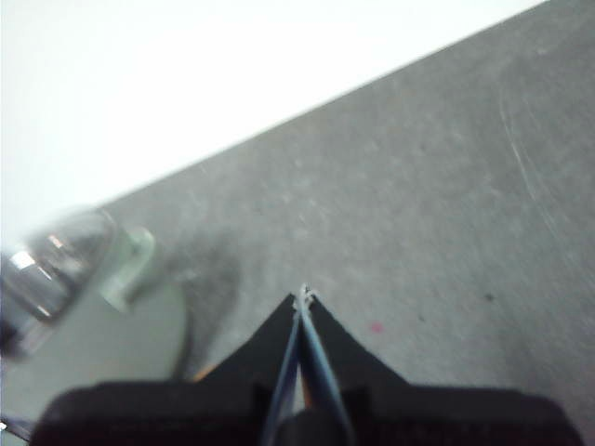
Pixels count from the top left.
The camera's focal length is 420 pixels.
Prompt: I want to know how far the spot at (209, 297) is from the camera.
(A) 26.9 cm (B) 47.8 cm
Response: (B) 47.8 cm

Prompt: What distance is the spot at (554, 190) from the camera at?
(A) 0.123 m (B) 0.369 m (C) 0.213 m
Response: (B) 0.369 m

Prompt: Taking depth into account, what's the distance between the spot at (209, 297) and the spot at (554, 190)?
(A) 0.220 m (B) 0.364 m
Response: (B) 0.364 m

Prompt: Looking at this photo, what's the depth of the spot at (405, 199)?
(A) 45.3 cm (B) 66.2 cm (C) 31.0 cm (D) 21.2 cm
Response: (A) 45.3 cm

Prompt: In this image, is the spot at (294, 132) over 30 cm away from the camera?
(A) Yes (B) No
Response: (A) Yes

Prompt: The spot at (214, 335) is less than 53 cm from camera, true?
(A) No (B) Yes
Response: (B) Yes

